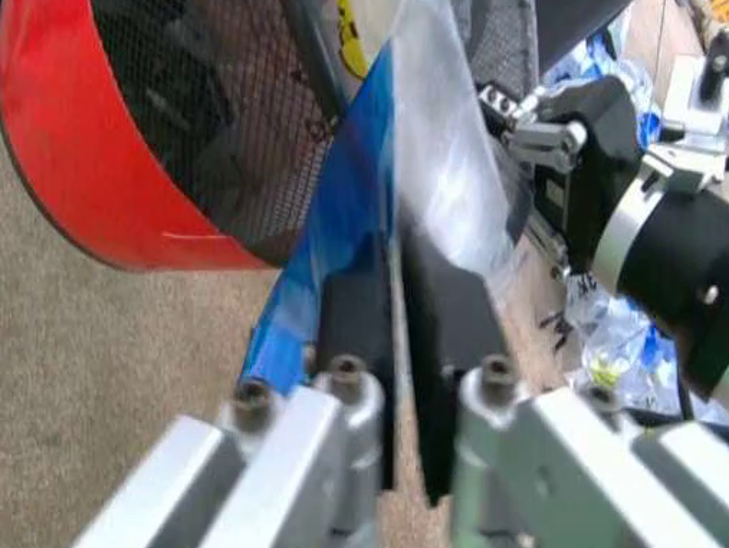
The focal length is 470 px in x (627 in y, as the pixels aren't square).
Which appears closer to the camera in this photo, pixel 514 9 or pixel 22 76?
pixel 22 76

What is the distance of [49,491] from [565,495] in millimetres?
397

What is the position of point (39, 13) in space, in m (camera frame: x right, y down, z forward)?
(-0.154, -0.092, 0.214)

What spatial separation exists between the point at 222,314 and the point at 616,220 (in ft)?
1.236

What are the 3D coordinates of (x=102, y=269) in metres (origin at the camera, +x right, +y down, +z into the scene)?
(-0.236, -0.003, 0.415)

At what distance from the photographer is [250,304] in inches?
20.05

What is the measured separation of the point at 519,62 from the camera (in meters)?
0.292

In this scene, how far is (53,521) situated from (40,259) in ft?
0.520

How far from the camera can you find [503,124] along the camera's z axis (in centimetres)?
26.0

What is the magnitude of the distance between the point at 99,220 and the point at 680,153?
0.960 feet

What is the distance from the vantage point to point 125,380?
403 mm

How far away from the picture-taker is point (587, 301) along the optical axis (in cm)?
88.5

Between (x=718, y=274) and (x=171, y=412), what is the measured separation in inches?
15.85

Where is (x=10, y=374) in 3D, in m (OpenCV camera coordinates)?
(-0.271, 0.058, 0.351)

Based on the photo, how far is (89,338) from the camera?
1.289ft

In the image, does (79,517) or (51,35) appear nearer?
(51,35)

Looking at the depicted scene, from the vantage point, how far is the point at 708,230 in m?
0.196

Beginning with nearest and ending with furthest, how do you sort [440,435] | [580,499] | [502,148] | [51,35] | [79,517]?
[580,499] → [440,435] → [51,35] → [502,148] → [79,517]

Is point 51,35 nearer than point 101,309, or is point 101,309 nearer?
point 51,35

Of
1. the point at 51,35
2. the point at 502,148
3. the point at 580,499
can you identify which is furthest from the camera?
the point at 502,148

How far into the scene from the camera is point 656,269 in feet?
0.674

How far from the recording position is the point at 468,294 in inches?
4.14

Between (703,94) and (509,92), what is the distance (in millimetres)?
95
